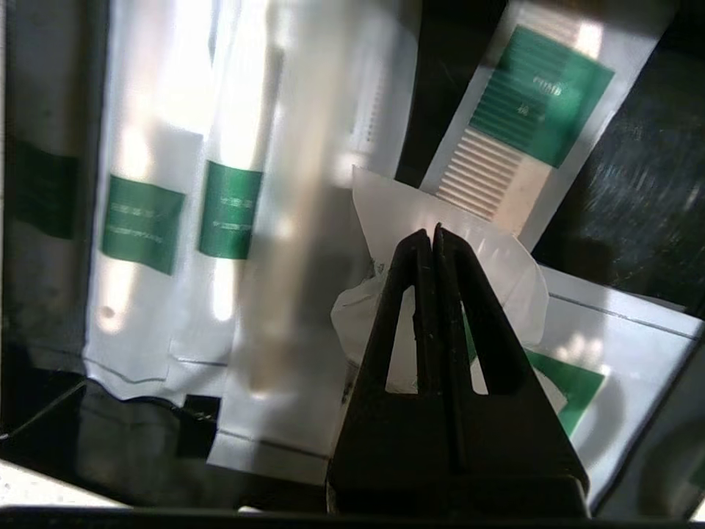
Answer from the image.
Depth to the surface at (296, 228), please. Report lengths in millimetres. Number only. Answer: 150
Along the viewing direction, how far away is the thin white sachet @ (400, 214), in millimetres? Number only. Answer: 138
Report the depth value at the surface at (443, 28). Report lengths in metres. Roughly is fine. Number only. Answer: 0.13
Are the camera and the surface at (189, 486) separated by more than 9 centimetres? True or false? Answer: true
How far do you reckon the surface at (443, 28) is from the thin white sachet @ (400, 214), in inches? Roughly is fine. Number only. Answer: 2
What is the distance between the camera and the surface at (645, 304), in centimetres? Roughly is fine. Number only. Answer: 14
